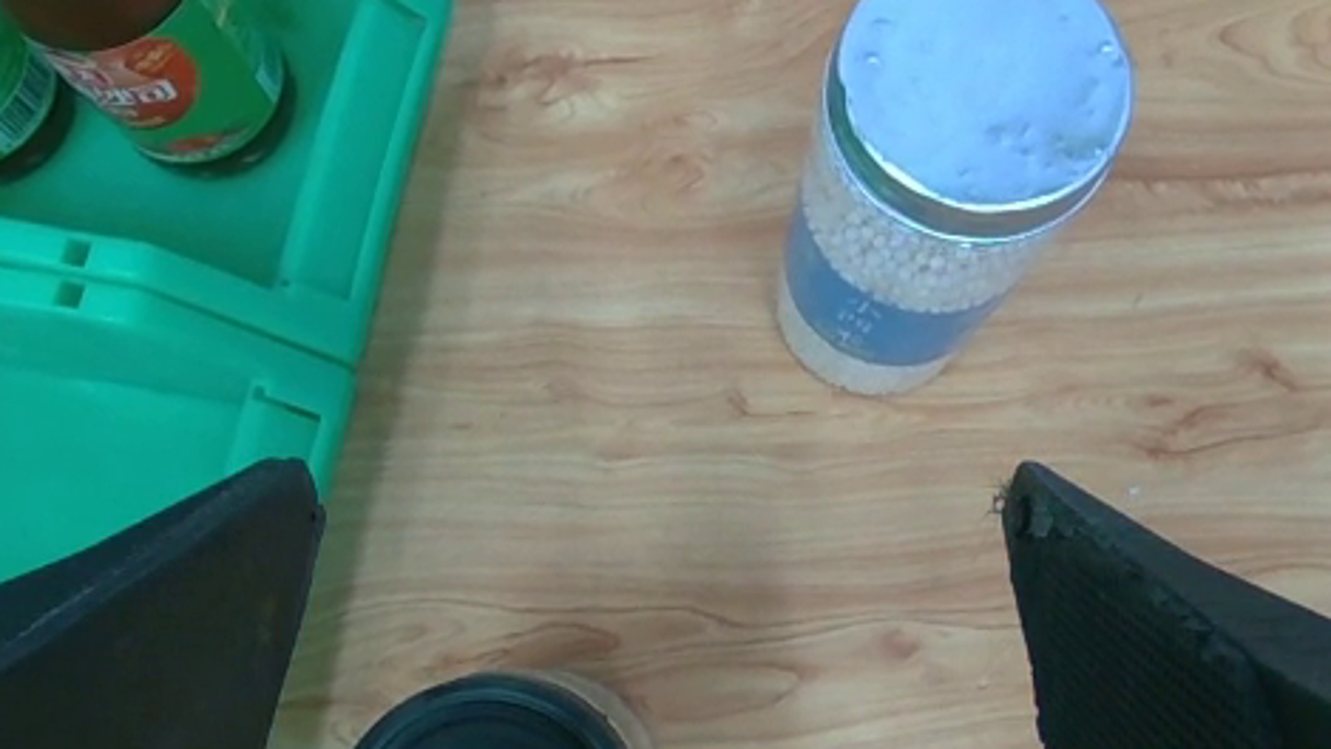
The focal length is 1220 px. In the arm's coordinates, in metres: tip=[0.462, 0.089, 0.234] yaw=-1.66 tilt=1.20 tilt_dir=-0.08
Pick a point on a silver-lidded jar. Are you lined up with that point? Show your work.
Silver-lidded jar: at (977, 80)
Where the gripper would land if lowered vertically: (680, 639)
Gap right in the picture: about 0.058 m
Gap up in the picture: about 0.090 m
Picture right, in the arm's axes = (cos(yaw), sin(yaw)) = (cos(-1.66), sin(-1.66)) = (-0.089, -0.996)
Picture up, in the arm's axes = (-sin(yaw), cos(yaw)) = (0.996, -0.089)
Move = gap right * picture right + gap up * picture up = 0.058 * (-0.089, -0.996) + 0.090 * (0.996, -0.089) = (0.084, -0.066) m
Target = tip + move = (0.462, 0.089) + (0.084, -0.066) = (0.546, 0.023) m
Length of the move = sqrt(0.084^2 + (-0.066)^2) = 0.107 m
Lined up (within 0.02 m)? 0.107 >= 0.02, so no
